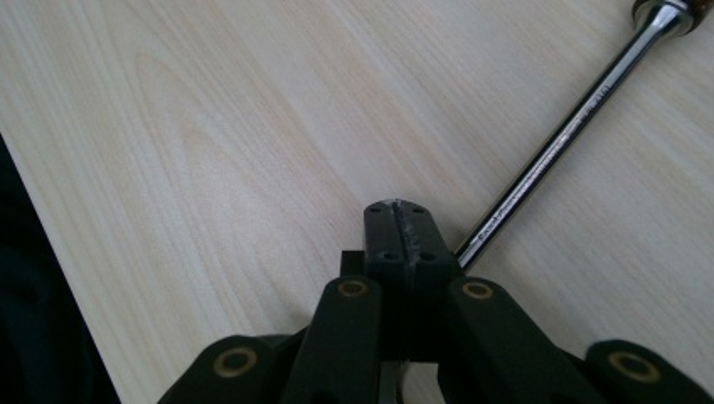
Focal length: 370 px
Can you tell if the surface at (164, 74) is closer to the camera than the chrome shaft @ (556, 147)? No.
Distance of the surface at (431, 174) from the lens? 11.6 cm.
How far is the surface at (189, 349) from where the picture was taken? 12.1 cm.
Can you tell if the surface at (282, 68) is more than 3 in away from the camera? Yes.
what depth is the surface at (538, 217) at 10.8 cm.
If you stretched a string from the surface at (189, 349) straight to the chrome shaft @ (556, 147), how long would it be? 13.2 cm.
